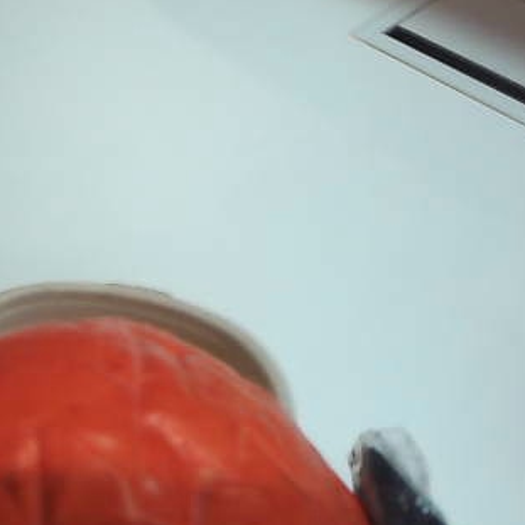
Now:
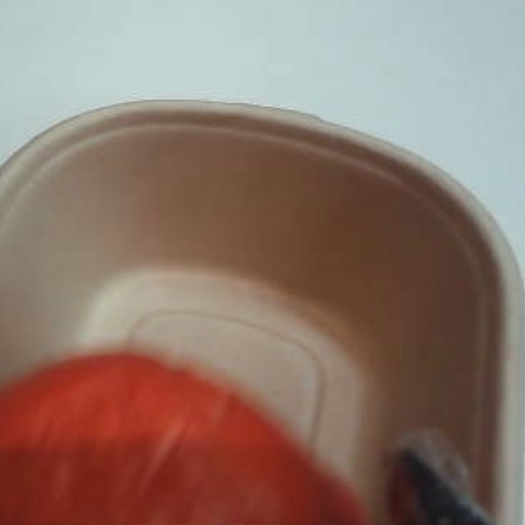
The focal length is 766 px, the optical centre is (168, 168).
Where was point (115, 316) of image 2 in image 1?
hidden
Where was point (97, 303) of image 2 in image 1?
hidden
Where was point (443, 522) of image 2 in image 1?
on the gripper
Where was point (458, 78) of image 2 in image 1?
[298, 237]
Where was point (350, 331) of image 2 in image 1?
hidden
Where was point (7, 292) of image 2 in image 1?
out of view
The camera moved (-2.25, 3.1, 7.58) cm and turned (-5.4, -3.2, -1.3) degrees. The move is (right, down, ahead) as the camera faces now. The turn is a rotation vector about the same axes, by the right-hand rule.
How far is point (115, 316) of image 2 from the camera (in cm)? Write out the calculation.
Same point in image 1: hidden, so can't triangulate
Estimated depth ≈ 20.2 cm
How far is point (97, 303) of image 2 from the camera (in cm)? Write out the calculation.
Same point in image 1: hidden, so can't triangulate
Estimated depth ≈ 20.1 cm
